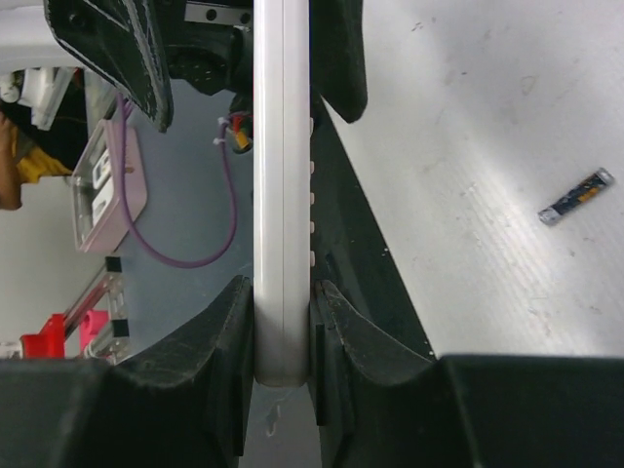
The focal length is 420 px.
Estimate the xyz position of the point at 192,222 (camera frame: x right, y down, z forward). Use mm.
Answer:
(-167, -16, 584)

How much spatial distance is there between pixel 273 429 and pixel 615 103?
38.5 centimetres

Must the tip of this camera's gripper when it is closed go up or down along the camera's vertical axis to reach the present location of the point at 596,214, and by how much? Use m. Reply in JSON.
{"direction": "up", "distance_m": 0.029}

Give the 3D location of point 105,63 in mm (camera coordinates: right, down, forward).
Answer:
(-84, -70, 168)

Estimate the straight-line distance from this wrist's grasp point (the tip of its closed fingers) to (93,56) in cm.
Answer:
12.3

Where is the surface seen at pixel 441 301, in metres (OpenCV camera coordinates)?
(0.094, 0.049, 0.314)

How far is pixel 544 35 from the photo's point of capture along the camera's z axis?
11.20 inches

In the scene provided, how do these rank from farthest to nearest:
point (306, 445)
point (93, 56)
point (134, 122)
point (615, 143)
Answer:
point (134, 122) > point (306, 445) > point (615, 143) > point (93, 56)

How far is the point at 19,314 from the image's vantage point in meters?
2.232

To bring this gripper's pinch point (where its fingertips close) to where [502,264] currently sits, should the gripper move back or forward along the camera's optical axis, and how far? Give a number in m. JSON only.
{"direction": "forward", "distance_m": 0.138}

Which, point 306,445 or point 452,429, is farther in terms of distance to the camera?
point 306,445

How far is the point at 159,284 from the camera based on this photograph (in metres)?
0.641

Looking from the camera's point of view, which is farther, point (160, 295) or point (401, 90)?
point (160, 295)

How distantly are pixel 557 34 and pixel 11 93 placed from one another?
1426 mm

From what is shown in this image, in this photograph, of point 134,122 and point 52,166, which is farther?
point 52,166

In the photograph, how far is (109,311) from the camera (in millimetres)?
771

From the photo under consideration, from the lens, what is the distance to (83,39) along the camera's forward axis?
0.170 metres

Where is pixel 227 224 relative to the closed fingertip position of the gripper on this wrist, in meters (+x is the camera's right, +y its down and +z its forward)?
(-0.094, -0.029, 0.373)

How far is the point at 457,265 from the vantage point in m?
0.308

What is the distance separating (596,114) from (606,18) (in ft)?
0.193

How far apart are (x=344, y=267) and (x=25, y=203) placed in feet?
9.110

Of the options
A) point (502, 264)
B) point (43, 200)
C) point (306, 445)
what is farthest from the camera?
point (43, 200)

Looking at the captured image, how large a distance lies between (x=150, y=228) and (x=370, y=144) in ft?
1.461

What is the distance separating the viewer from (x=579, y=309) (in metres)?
0.253

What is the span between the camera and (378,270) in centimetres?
35.6

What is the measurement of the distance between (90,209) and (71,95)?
0.652 m

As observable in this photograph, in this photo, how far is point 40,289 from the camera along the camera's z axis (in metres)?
2.348
